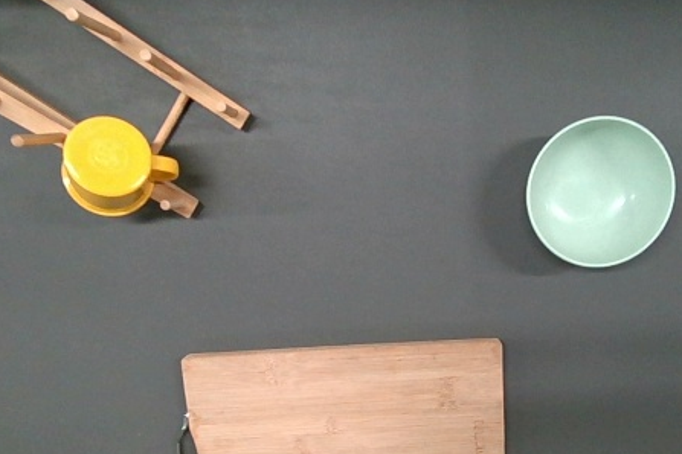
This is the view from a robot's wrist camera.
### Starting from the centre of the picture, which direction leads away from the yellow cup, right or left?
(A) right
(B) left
(A)

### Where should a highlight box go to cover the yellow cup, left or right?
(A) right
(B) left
(B)

